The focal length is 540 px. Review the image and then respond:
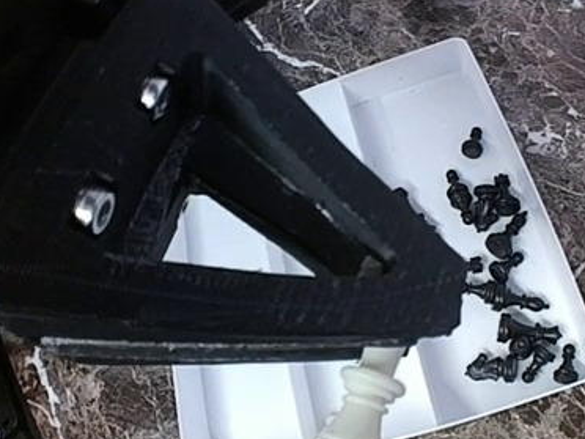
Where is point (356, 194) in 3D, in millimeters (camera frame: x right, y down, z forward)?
(11, -4, 91)

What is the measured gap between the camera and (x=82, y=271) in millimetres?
70

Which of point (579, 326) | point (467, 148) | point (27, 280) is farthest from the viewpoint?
point (467, 148)

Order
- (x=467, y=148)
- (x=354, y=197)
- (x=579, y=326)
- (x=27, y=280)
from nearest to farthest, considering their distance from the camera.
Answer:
1. (x=27, y=280)
2. (x=354, y=197)
3. (x=579, y=326)
4. (x=467, y=148)

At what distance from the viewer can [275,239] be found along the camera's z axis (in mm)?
125

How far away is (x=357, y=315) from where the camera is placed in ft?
0.284

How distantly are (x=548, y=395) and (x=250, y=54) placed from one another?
0.288 m

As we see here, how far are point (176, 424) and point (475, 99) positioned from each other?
33.2cm

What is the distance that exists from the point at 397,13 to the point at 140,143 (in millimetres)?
436

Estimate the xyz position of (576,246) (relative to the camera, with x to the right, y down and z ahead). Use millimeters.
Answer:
(188, 18, 324)

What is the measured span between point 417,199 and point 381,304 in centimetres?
29.9

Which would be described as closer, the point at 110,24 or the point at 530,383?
the point at 110,24

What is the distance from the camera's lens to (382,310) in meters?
0.088

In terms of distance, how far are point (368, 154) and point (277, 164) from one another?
12.55 inches

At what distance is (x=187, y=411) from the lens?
1.130 feet

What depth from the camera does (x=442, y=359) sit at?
0.325m

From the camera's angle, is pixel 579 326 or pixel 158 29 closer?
pixel 158 29

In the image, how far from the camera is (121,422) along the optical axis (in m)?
0.390

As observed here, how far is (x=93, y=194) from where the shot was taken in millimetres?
73

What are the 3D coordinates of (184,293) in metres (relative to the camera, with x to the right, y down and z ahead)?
(-0.016, 0.011, 0.077)

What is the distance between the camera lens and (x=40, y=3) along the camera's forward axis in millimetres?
70

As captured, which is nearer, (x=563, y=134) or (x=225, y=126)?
(x=225, y=126)

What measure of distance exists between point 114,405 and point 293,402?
15.4 cm
